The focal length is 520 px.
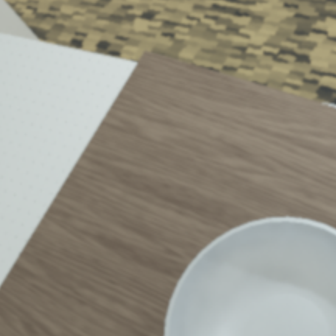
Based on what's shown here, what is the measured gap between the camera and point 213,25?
5.637ft

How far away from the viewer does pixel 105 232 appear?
49.2 cm

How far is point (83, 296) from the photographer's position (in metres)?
0.47

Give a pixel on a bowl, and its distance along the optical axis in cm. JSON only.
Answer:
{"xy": [282, 303], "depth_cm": 39.8}

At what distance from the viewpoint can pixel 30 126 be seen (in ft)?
1.92

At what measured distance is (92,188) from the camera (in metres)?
0.52

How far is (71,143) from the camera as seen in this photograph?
55.5cm

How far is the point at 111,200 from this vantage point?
0.51m

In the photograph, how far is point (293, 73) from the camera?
1532 mm
